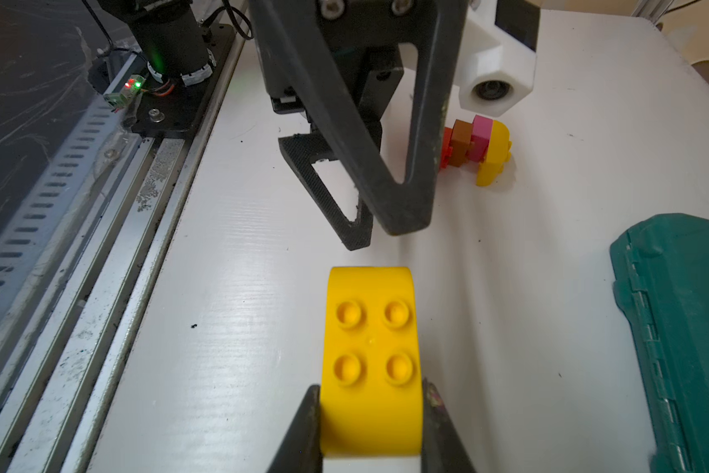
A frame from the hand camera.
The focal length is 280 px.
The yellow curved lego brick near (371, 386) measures 1.2 inches across.
